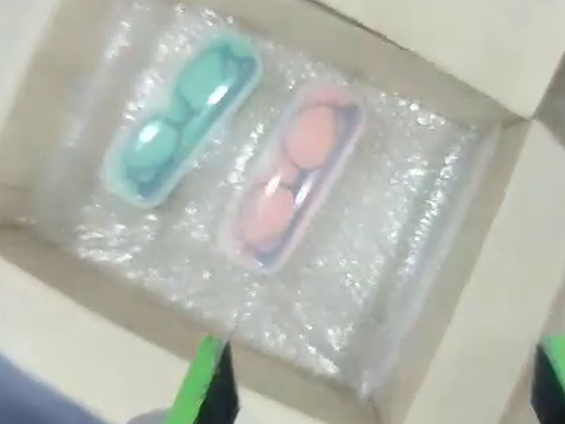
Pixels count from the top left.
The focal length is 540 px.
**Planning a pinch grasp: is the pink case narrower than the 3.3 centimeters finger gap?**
No

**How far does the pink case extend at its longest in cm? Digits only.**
17.3

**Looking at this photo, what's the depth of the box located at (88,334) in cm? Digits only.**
35.8

